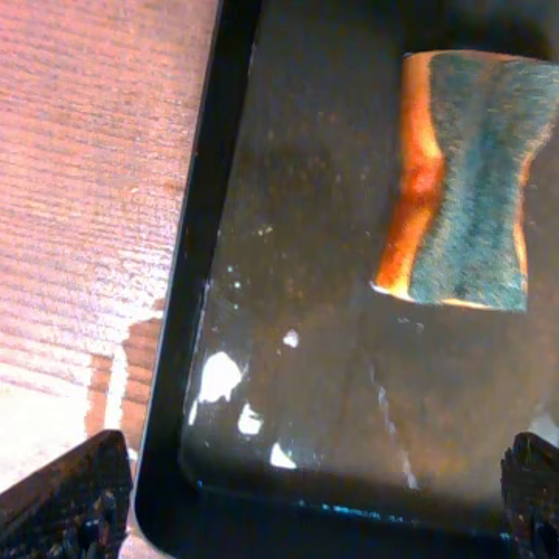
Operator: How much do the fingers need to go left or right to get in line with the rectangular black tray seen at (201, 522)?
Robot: 4.7 centimeters to the left
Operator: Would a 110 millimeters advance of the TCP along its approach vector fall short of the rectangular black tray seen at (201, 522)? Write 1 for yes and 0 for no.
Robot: 0
